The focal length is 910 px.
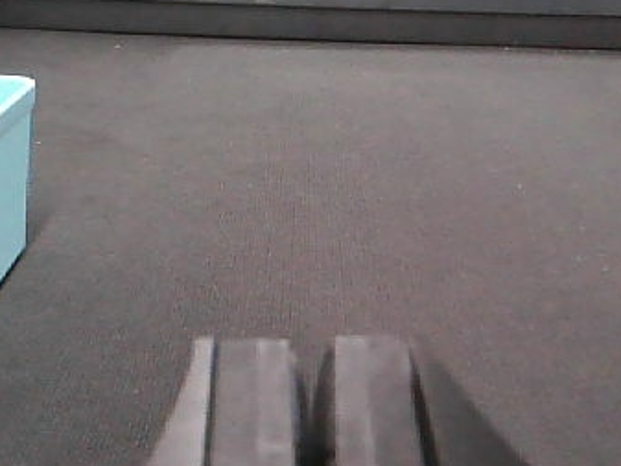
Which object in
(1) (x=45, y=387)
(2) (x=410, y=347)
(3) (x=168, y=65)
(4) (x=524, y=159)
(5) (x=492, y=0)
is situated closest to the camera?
(1) (x=45, y=387)

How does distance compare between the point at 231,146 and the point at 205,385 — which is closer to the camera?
the point at 205,385

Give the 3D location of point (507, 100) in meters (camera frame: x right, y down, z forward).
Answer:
(0.195, -0.132, 0.897)

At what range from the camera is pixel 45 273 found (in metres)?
0.523

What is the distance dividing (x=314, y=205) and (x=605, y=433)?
0.925ft

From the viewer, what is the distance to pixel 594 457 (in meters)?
0.388

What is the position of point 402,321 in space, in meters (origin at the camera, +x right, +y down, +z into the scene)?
(0.049, 0.046, 0.488)

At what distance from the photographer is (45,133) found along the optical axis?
747 mm

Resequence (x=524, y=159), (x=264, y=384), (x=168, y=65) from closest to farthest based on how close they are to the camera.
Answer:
(x=264, y=384), (x=524, y=159), (x=168, y=65)

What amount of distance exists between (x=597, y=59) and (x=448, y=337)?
0.716m

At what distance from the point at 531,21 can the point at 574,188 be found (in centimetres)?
53.5

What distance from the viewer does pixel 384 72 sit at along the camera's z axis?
979 millimetres

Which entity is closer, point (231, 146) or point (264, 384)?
point (264, 384)

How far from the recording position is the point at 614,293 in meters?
0.523

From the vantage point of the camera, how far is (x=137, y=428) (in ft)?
1.299

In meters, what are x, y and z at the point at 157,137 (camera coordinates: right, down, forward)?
(-0.127, -0.080, 0.751)

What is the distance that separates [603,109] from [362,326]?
19.79 inches

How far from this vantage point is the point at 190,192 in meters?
0.645

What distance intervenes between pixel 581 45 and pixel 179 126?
61.0 cm

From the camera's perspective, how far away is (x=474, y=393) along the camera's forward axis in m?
0.429

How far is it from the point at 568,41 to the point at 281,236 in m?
0.716

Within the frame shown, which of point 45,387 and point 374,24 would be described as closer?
point 45,387

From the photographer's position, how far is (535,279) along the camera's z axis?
21.18 inches
